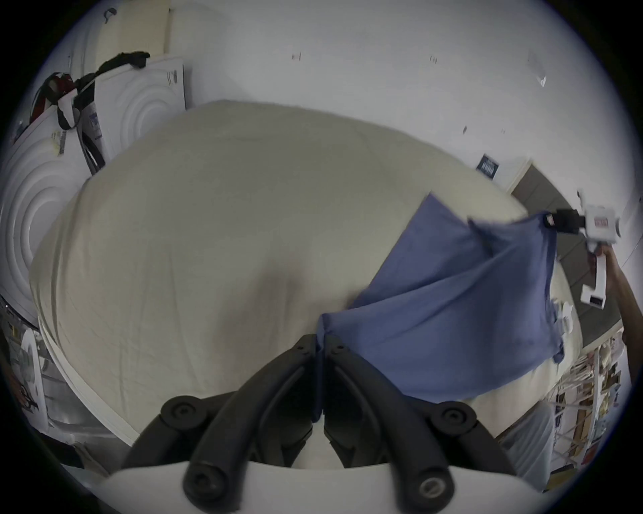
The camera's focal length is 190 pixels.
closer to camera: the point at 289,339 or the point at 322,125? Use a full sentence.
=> For the point at 289,339 versus the point at 322,125, closer to the camera is the point at 289,339.
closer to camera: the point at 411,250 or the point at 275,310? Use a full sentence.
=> For the point at 411,250 versus the point at 275,310, closer to the camera is the point at 275,310.
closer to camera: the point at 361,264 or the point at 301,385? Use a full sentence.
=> For the point at 361,264 versus the point at 301,385, closer to the camera is the point at 301,385.
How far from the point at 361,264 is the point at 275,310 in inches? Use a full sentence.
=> A string stretched from the point at 275,310 to the point at 361,264 would measure 4.6 in.
